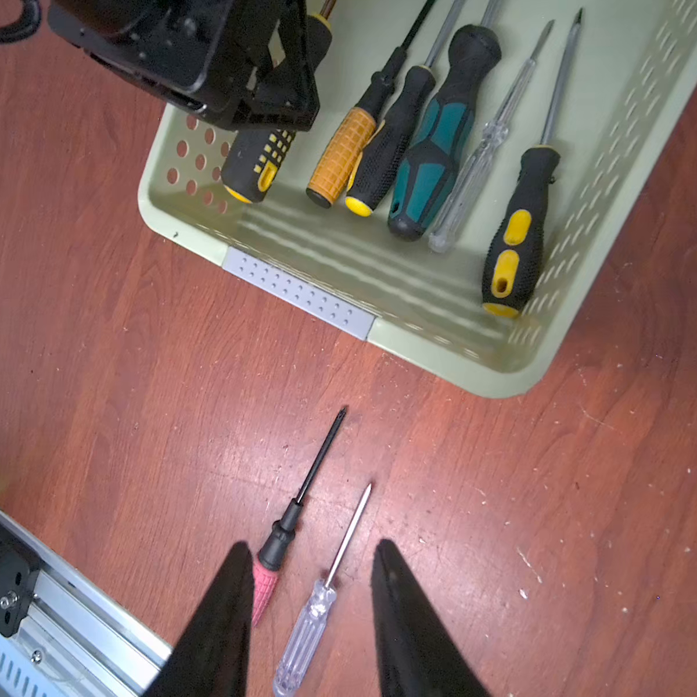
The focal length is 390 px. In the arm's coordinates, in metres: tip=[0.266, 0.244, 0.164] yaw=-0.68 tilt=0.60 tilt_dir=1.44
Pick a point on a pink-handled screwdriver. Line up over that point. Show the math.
Pink-handled screwdriver: at (266, 582)
Where the gripper would land: (398, 437)
Error right in the picture ≈ -0.081 m
Error up in the picture ≈ -0.089 m
Picture right, in the arm's axes = (cos(yaw), sin(yaw)) = (cos(-0.68), sin(-0.68)) = (0.778, -0.629)
Picture up, in the arm's axes = (-sin(yaw), cos(yaw)) = (0.629, 0.778)
Move = error right × picture right + error up × picture up = -0.081 × (0.778, -0.629) + (-0.089) × (0.629, 0.778) = (-0.119, -0.018) m
Goal = tip + move = (0.266, 0.244) + (-0.119, -0.018) = (0.147, 0.226) m
Length of the move = √((-0.119)² + (-0.018)²) = 0.120 m
Lined up to begin with (within 0.02 m)? 0.120 ≥ 0.02, so no
